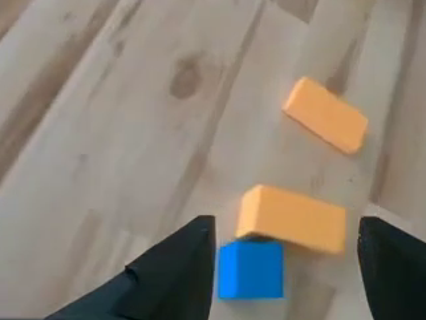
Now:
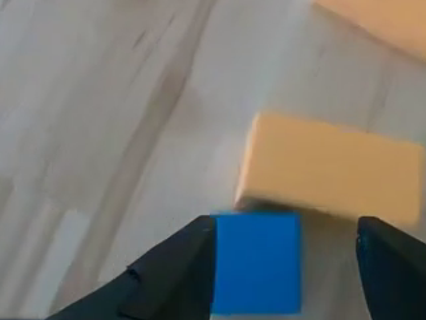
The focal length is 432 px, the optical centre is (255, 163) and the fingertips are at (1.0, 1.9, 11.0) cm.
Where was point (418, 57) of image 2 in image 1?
[342, 150]
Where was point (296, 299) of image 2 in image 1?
[281, 291]
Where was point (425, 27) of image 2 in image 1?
[347, 135]
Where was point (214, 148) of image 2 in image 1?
[224, 202]
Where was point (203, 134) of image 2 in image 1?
[217, 193]
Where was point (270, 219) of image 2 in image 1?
[261, 245]
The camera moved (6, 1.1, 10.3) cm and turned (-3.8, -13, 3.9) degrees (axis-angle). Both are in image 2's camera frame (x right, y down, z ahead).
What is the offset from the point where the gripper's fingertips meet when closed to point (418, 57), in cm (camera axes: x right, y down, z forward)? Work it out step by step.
Match in image 1: (342, 150)
Lens distortion: small
Corrected for the turn = (342, 150) rotated by (3.8, 13, -3.9) degrees = (449, 109)
Parallax in y = 109 - 57 = 52 px
Pixels from centre = 109 - 163 = -54 px
Depth = (focal length × move down - pixels from centre × move ahead) / parallax = (432 × 1.1 - (-54) × 10.3) / 52 = (475.2 - (-556.2)) / 52 = 1031.4 / 52 = 19.8 cm
Right of the camera = (x - centre x) × depth / focal length = (418 - 255) × 19.8 / 432 = 7.5 cm
Down from the camera = (y - centre y) × depth / focal length = (57 - 163) × 19.8 / 432 = -4.9 cm
Offset = (right, down, depth) - fingertips = (7.5, -4.9, 19.8) - (1.0, 1.9, 11.0) = (6.5, -6.8, 8.8) cm
Between the fingers? no
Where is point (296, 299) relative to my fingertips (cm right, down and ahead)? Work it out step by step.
Match in image 1: (281, 291)
Lens distortion: small
Corrected for the turn = (281, 291) rotated by (3.8, 13, -3.9) degrees = (389, 260)
Parallax in x = 389 - 296 = 93 px
Pixels from centre = 389 - 255 = 134 px
Depth = (focal length × move right - pixels from centre × move ahead) / parallax = (432 × 6 - 134 × 10.3) / 93 = (2592 - 1380.2) / 93 = 1211.8 / 93 = 13.0 cm
Right of the camera = (x - centre x) × depth / focal length = (296 - 255) × 13.0 / 432 = 1.2 cm
Down from the camera = (y - centre y) × depth / focal length = (299 - 163) × 13.0 / 432 = 4.1 cm
Offset = (right, down, depth) - fingertips = (1.2, 4.1, 13.0) - (1.0, 1.9, 11.0) = (0.2, 2.2, 2.0) cm
Between the fingers? no
